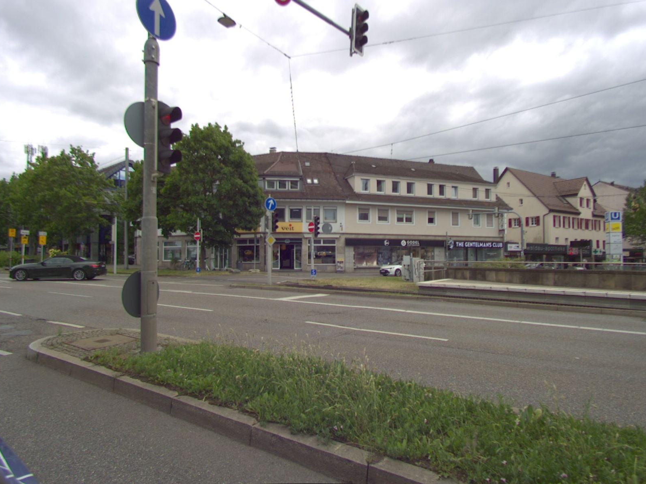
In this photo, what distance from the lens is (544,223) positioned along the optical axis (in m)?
50.9

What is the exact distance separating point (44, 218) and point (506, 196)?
61087mm

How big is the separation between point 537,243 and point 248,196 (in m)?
39.2

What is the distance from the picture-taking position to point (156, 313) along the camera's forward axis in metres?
10.7

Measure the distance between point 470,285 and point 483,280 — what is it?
1.32 meters

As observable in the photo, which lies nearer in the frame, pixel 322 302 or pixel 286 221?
pixel 322 302

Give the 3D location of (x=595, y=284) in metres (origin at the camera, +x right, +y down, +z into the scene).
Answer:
(9.98, 1.51, 15.03)

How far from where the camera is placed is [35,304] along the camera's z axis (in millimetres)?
12858

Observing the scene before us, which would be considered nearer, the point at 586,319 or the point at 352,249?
the point at 586,319

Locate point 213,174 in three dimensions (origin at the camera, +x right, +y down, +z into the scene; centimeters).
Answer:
(-798, -475, 2914)

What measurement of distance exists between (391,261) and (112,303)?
31.9 metres

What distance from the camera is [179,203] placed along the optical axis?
3413 centimetres

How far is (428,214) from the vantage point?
42402 mm

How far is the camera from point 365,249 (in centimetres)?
4113

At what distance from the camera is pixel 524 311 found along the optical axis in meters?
11.5

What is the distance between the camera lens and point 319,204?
37.7 metres

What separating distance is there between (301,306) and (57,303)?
26.5 feet

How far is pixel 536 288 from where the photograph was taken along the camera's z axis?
1598cm

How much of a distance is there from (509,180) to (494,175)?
8.91 feet

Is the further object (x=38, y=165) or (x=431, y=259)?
(x=38, y=165)

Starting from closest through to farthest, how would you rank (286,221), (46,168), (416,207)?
(286,221), (416,207), (46,168)

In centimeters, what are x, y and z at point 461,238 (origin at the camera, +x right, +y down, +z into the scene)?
(1487, -40, 4375)

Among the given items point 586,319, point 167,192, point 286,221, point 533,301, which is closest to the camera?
point 586,319
